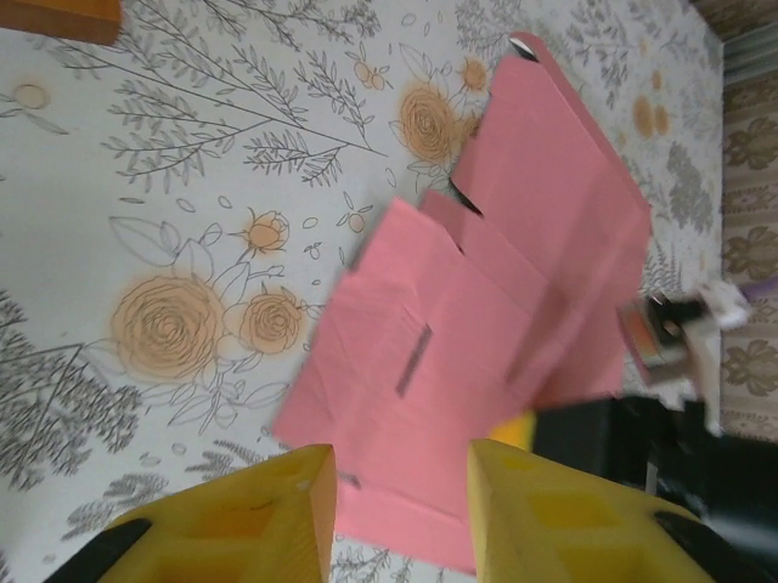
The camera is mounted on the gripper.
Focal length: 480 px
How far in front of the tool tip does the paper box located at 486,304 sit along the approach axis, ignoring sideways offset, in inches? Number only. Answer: 7.0
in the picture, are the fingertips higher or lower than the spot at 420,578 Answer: higher
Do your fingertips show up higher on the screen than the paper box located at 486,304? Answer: no
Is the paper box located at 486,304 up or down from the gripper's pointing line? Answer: down
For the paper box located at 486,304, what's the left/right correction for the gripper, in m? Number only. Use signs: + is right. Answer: 0.053
